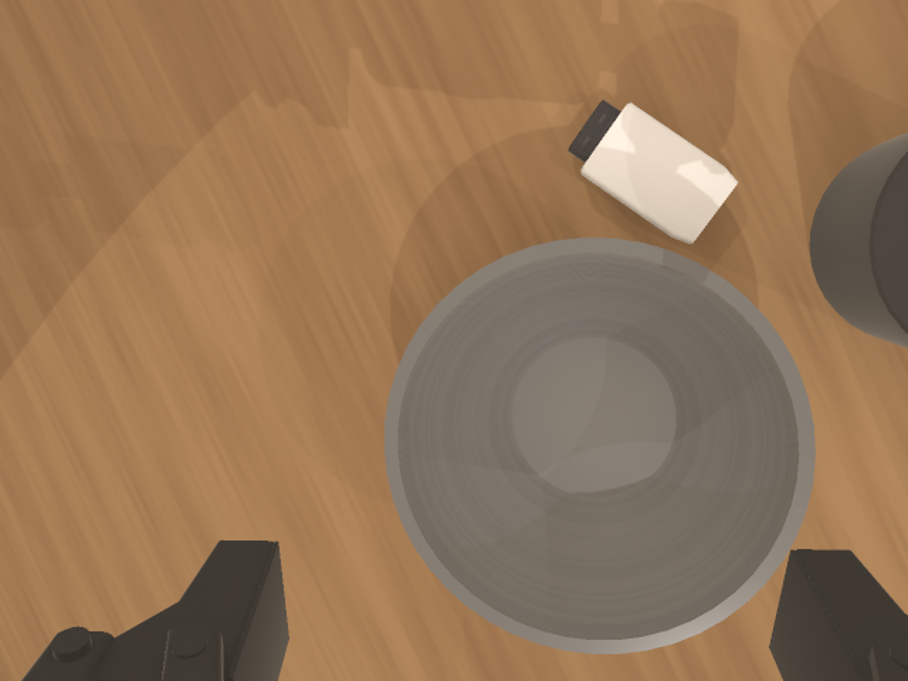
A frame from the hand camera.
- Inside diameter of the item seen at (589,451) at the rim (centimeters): 10
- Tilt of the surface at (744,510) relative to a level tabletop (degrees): 61
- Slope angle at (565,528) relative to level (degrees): 51
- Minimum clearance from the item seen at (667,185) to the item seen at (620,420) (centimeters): 2
